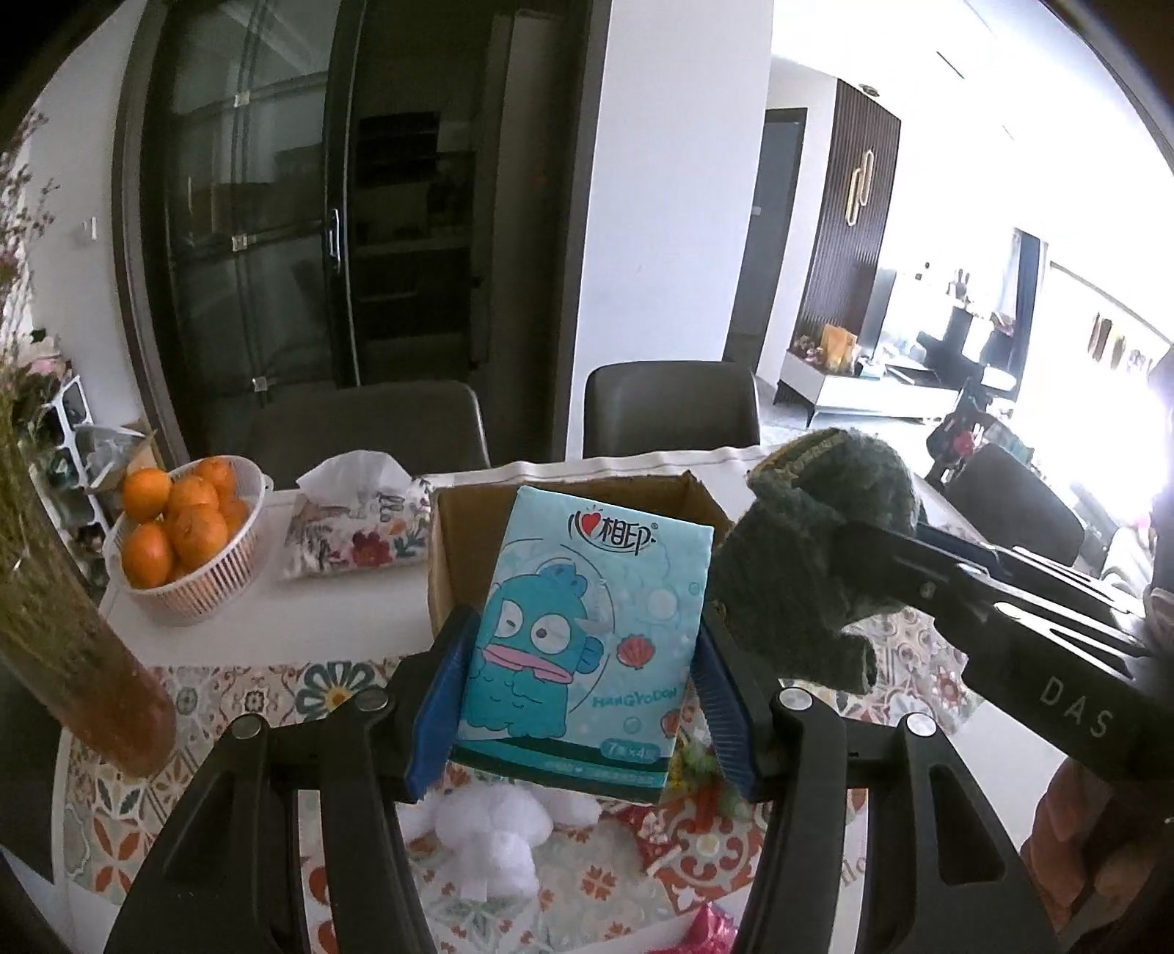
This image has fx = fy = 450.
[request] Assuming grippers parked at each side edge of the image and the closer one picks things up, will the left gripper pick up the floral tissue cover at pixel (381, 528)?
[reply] yes
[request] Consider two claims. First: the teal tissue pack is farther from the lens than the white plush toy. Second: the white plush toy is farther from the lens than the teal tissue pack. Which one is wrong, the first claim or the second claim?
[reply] the first claim
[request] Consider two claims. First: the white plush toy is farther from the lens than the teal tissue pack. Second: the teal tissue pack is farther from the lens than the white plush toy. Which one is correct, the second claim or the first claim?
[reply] the first claim
